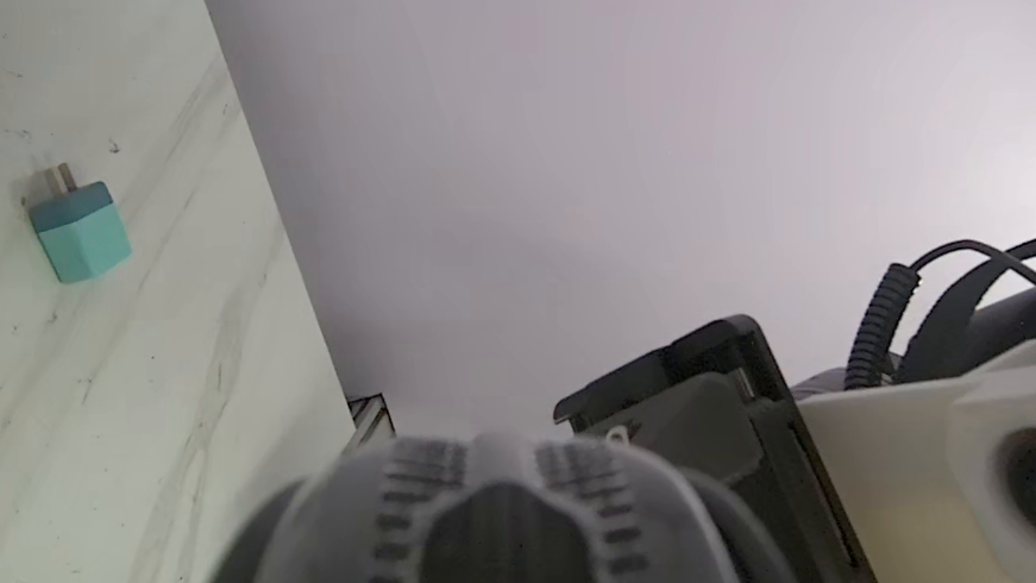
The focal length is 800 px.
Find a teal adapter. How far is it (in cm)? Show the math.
Position in the image: (82, 226)
Edges: (52, 172), (102, 273)
Apparent size = sqrt((102 - 52)^2 + (273 - 172)^2) = 113 px
Real size ≈ 7.0 cm
Distance from the camera = focal length * real size / apparent size = 800 * 7.0 / 113 = 49.6 cm
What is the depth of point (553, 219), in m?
0.791
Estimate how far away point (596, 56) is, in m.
0.749
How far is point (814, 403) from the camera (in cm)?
19.8
